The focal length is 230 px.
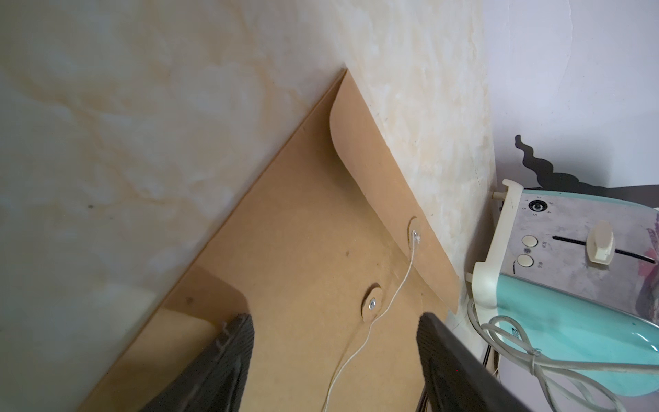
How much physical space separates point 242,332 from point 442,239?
0.209m

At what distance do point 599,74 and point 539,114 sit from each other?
62mm

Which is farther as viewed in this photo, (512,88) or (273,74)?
(512,88)

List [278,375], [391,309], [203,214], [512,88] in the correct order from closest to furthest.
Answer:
[203,214]
[278,375]
[391,309]
[512,88]

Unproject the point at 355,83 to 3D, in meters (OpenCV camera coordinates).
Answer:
(0.012, -0.055, 0.118)

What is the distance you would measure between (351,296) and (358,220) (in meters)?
0.042

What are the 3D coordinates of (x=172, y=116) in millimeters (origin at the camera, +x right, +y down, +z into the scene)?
(-45, -22, 65)

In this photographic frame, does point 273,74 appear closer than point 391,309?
Yes

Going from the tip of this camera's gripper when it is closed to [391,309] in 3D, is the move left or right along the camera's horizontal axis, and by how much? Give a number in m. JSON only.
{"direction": "right", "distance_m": 0.044}

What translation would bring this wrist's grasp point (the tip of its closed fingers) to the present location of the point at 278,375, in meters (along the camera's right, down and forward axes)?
(-0.025, 0.025, 0.010)

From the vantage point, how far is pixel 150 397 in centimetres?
7.1

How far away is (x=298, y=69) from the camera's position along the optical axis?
9.2 centimetres

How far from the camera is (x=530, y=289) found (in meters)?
0.259

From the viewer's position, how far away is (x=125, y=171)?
60mm

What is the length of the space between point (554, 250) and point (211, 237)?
0.354 meters

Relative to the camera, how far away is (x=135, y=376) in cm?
6.7

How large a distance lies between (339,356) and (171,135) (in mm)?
134

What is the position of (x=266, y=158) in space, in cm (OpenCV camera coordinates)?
(-2.5, -1.4, 8.7)

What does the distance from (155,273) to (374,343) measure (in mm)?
144

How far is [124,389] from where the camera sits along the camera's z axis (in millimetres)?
66

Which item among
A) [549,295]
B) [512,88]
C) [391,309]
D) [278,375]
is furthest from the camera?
[512,88]

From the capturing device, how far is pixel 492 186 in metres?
0.354

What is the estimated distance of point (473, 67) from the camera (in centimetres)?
23.9

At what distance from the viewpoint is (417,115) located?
6.60 inches

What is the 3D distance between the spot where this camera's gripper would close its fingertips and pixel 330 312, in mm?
30

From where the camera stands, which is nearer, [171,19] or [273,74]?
[171,19]

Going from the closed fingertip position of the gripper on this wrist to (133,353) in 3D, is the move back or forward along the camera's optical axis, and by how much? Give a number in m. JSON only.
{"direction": "back", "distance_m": 0.029}
